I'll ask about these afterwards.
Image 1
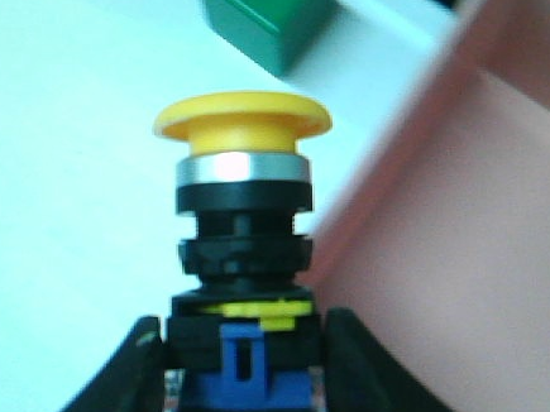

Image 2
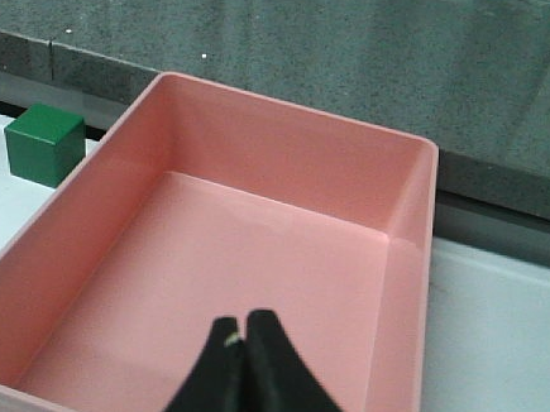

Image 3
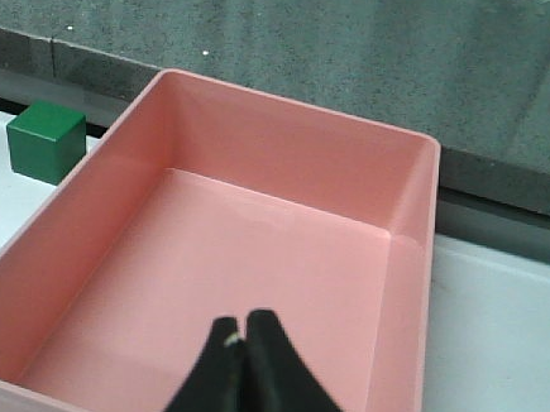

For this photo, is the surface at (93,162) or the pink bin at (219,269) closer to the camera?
surface at (93,162)

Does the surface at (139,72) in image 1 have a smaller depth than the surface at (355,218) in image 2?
yes

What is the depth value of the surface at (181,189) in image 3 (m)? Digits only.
0.557

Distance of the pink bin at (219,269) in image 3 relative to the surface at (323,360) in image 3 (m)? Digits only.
0.108

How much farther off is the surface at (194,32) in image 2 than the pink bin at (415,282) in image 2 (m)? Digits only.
0.205

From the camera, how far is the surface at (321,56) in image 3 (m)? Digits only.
0.612

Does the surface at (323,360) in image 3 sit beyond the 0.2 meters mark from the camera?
yes

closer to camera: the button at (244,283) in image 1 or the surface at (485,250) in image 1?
button at (244,283) in image 1

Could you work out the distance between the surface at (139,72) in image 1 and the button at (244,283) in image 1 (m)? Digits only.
0.243

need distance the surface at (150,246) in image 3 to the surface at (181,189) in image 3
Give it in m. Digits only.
0.080

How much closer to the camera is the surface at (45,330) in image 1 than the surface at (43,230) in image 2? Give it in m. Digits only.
0.072

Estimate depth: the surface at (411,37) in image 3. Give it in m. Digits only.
0.685

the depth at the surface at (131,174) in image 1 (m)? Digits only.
0.318

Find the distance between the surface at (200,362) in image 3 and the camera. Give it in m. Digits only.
0.094

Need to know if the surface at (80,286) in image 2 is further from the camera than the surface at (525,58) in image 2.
no

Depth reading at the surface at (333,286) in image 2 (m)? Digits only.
0.503

